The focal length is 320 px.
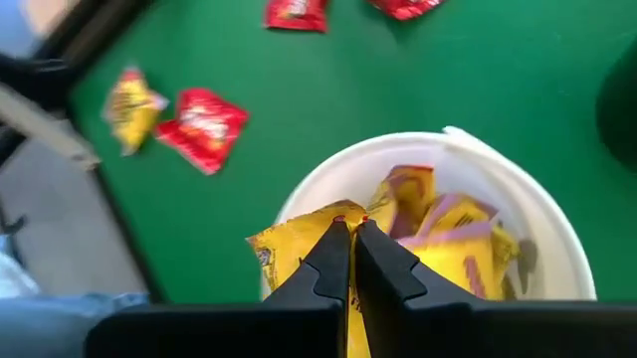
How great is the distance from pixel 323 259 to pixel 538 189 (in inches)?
4.38

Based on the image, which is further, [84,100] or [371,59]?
[84,100]

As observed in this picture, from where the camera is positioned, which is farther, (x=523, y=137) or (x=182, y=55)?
(x=182, y=55)

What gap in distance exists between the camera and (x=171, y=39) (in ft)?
1.185

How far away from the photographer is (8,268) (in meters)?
1.573

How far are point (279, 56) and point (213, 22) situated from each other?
9.4 cm

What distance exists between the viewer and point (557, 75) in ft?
0.782

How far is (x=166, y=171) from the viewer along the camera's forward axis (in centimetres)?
34.6

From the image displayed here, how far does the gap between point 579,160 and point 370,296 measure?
0.232m

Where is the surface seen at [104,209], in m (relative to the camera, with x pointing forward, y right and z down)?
(0.370, -0.255, 0.034)

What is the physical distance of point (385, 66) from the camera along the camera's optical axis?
0.920 feet

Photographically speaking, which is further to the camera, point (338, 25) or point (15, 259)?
point (15, 259)

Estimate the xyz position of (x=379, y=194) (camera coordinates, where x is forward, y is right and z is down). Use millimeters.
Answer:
(199, 34, 9)

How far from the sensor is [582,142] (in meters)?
0.229

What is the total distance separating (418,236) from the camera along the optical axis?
17.5 cm

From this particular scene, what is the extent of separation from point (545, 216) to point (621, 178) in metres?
0.133

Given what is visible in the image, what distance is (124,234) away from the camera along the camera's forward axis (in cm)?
35.7
